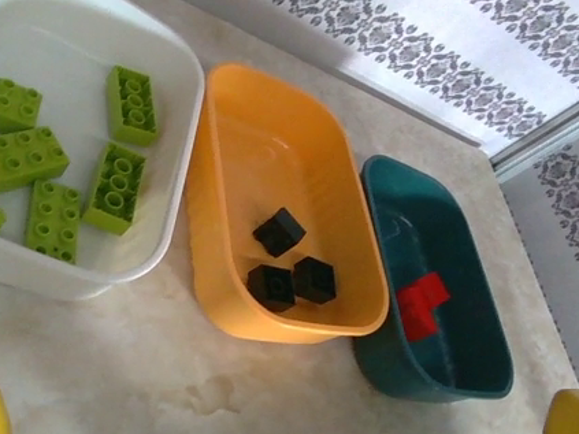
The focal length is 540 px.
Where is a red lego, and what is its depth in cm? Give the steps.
Location: (426, 303)
Edge pixels: (413, 283), (435, 333)
Apparent size = √((435 - 413)² + (333 - 283)²) = 55 px
Physical size ≈ 5.2 cm
Depth = focal length · physical size / apparent size = 540 · 5.2 / 55 = 51.1 cm
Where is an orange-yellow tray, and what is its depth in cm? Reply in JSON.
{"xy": [240, 118], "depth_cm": 52.5}
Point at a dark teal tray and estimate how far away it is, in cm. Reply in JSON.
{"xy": [445, 227], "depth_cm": 61.3}
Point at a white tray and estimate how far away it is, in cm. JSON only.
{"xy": [48, 7], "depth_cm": 41.3}
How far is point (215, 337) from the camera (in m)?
0.41
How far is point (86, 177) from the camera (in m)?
0.40
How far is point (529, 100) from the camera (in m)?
0.85
